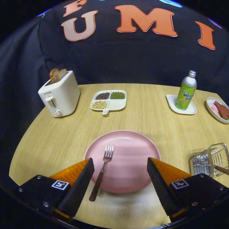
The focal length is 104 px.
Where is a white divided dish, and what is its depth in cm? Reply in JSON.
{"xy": [109, 100], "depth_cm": 44.7}
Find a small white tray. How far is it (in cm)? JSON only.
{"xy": [190, 110], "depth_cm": 38.8}
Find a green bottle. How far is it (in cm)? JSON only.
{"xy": [185, 92], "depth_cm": 32.9}
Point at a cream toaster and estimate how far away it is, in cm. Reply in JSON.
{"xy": [59, 94], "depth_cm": 33.1}
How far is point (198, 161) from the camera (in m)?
0.20
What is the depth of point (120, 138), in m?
0.32
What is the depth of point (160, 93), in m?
0.50
